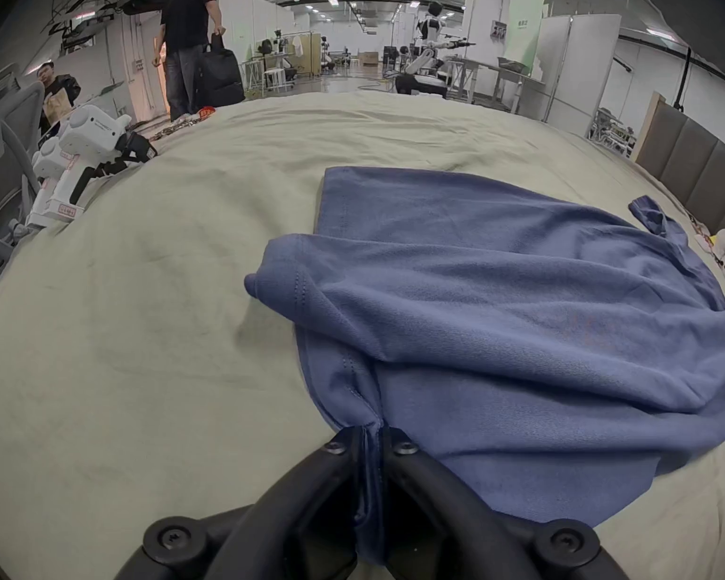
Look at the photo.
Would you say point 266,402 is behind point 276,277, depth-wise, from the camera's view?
no
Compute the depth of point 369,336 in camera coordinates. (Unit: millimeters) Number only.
115
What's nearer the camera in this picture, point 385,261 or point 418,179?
point 385,261
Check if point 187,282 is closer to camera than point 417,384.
no
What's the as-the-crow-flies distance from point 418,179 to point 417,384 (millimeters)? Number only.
178
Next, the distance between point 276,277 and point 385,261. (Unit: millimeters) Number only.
60
